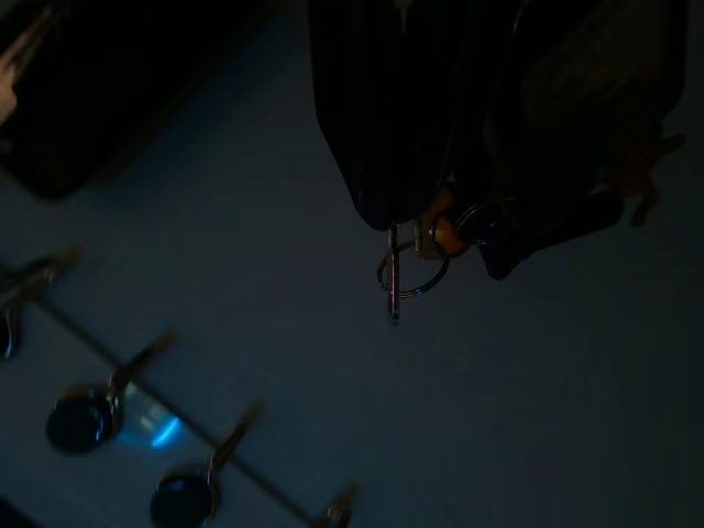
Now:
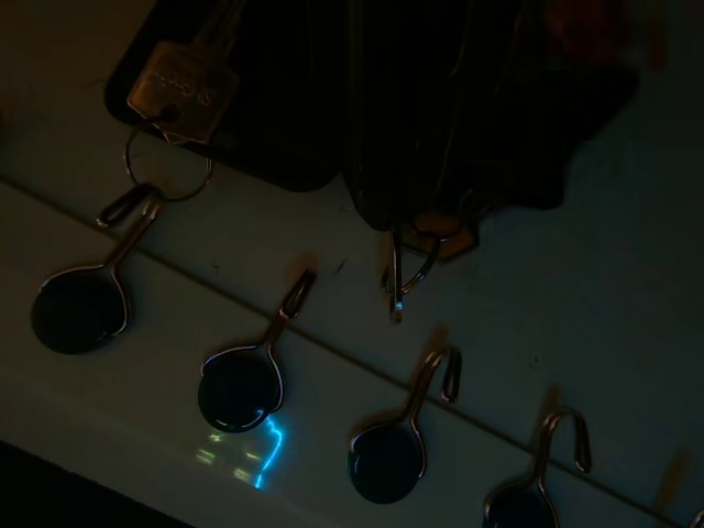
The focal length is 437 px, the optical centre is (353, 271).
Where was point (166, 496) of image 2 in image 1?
out of view
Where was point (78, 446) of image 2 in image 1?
out of view
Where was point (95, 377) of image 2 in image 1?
out of view
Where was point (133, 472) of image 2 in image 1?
out of view
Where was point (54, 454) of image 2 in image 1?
out of view
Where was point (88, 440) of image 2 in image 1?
out of view
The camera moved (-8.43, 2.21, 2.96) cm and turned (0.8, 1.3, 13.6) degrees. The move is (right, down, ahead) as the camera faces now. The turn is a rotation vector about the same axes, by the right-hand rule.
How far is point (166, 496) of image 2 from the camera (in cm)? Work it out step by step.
Match in image 1: out of view, so can't triangulate
Depth by eye ~ 12.4 cm
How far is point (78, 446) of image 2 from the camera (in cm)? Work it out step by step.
Match in image 1: out of view, so can't triangulate
Depth by eye ~ 12.1 cm
